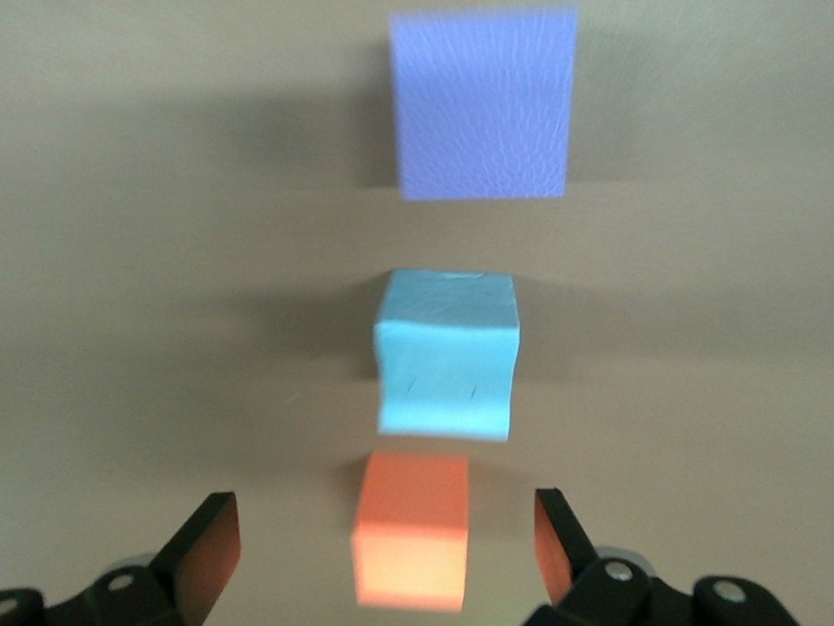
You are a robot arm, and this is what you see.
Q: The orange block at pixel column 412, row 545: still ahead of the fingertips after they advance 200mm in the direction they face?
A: No.
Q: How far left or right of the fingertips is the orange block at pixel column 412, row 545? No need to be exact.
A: Right: 7mm.
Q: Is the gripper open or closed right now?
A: It's open.
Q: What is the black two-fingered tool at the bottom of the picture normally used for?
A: It is normally used for grasping and picking up objects.
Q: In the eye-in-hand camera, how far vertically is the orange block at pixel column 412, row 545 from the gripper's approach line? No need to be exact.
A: Down: 82mm.
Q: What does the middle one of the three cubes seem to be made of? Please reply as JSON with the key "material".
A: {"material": "soft foam or a rubbery material"}
